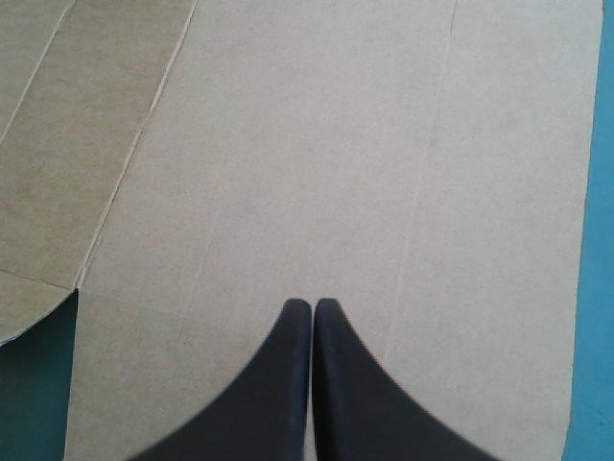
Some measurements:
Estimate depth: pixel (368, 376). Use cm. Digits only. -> 8.3
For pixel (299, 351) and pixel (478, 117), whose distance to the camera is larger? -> pixel (478, 117)
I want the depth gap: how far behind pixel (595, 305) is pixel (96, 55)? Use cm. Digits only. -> 6.8
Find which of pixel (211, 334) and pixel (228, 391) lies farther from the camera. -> pixel (211, 334)
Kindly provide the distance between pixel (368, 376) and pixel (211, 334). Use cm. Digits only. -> 21.2
